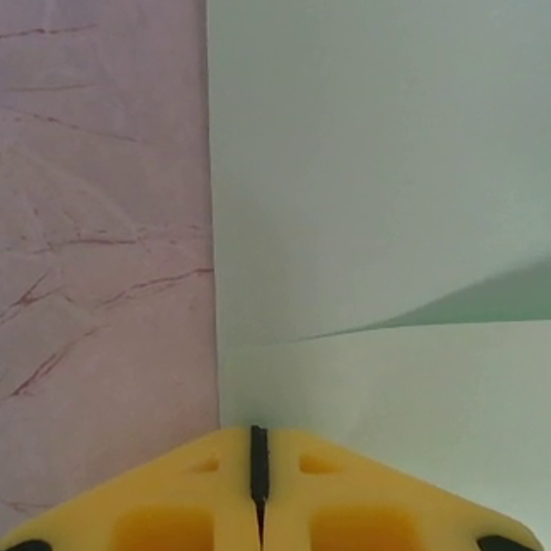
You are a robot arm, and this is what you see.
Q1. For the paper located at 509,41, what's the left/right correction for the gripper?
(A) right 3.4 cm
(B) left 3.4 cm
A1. (A) right 3.4 cm

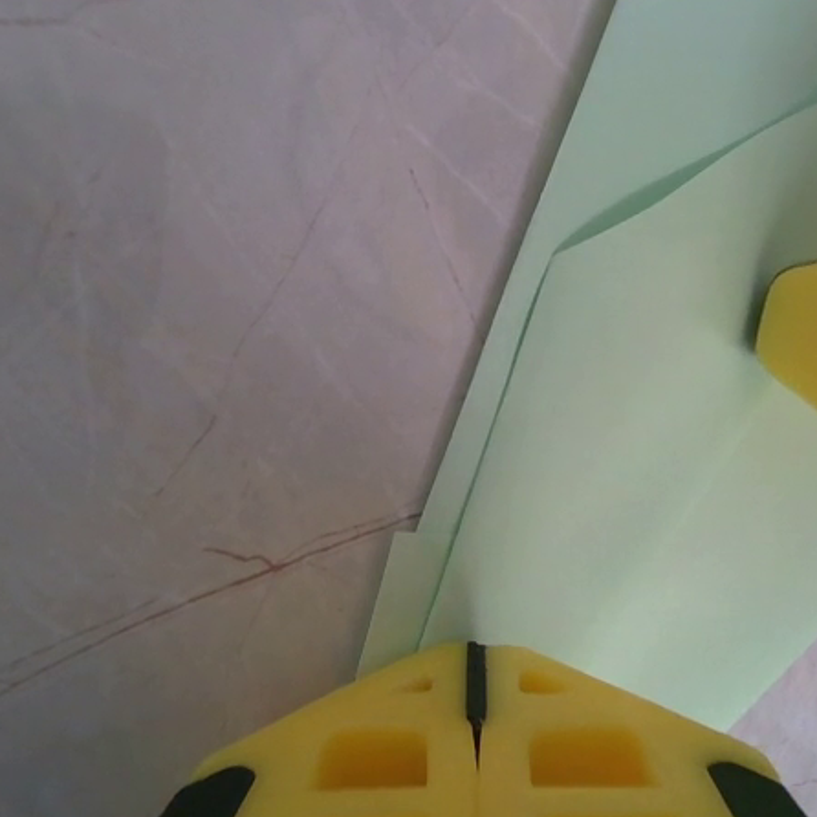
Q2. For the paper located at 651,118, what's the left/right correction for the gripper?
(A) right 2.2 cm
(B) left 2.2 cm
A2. (A) right 2.2 cm

